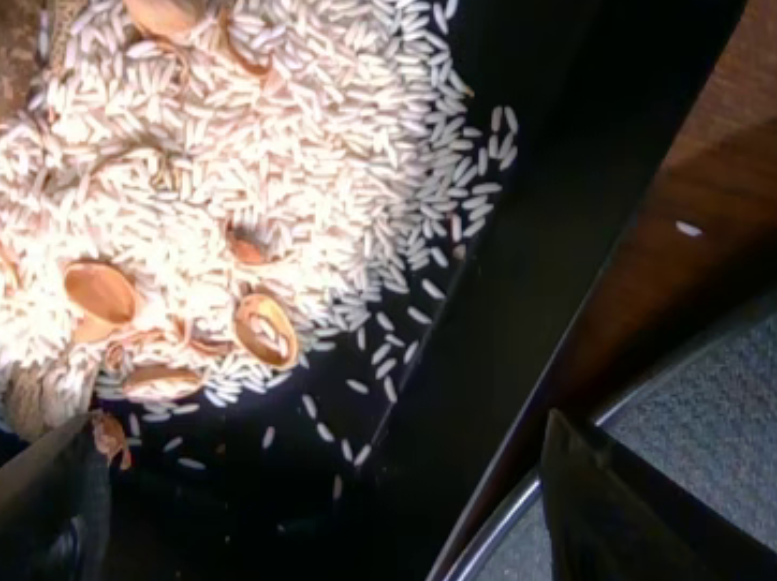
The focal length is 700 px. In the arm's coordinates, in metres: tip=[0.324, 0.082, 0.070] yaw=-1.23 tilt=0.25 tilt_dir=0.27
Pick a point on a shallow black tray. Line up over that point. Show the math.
Shallow black tray: pixel (610, 9)
Spot straight below the gripper: (322, 281)
Offset right in the picture ≈ 0.063 m
Offset up in the picture ≈ 0.064 m
Picture right, in the arm's axes = (cos(yaw), sin(yaw)) = (cos(-1.23), sin(-1.23)) = (0.334, -0.942)
Picture up, in the arm's axes = (-sin(yaw), cos(yaw)) = (0.942, 0.334)
Move = offset right · picture right + offset up · picture up = 0.063 · (0.334, -0.942) + 0.064 · (0.942, 0.334) = (0.081, -0.038) m
Target = tip + move = (0.324, 0.082) + (0.081, -0.038) = (0.405, 0.044) m
Length of the move = √(0.081² + (-0.038)²) = 0.089 m
Lined up before moving (within 0.02 m)? 0.089 ≥ 0.02, so no
